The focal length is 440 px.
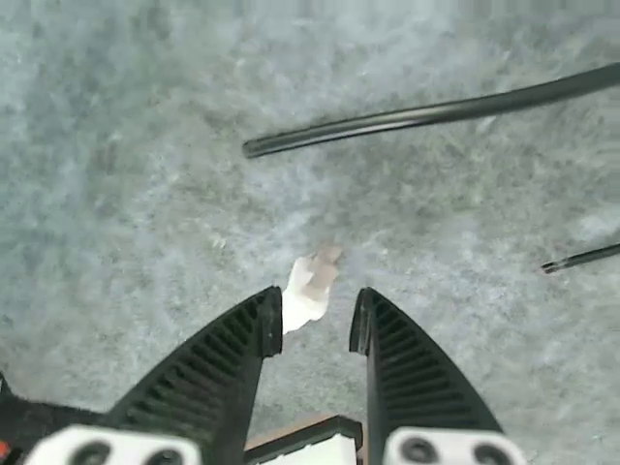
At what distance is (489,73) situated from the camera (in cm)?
12.8

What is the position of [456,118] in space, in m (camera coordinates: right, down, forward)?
(0.042, -0.035, 0.134)

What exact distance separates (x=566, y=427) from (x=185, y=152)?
0.205 metres

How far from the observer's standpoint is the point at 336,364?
184 millimetres

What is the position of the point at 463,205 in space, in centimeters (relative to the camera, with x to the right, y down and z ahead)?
(4.9, -0.9, 14.9)

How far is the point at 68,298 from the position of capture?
0.550 feet

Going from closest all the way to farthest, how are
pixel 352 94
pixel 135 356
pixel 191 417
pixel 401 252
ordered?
pixel 191 417, pixel 352 94, pixel 401 252, pixel 135 356

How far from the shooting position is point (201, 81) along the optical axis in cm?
13.0

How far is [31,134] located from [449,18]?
130mm

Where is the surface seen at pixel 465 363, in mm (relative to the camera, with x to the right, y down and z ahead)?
(61, 55, 184)

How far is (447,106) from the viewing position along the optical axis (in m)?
0.132

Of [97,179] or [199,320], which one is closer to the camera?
[97,179]

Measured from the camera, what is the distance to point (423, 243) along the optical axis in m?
0.156

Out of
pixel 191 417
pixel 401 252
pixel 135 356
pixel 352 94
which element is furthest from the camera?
pixel 135 356

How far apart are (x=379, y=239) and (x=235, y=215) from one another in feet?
0.167

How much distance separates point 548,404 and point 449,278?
86 millimetres

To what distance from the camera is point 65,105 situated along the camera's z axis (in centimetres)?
13.3

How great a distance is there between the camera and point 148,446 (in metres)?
0.071

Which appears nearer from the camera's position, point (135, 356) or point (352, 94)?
point (352, 94)

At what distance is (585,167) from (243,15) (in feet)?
0.380

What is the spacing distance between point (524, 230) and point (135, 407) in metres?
0.132

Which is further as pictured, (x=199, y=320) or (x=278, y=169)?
(x=199, y=320)

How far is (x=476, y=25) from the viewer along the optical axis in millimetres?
122
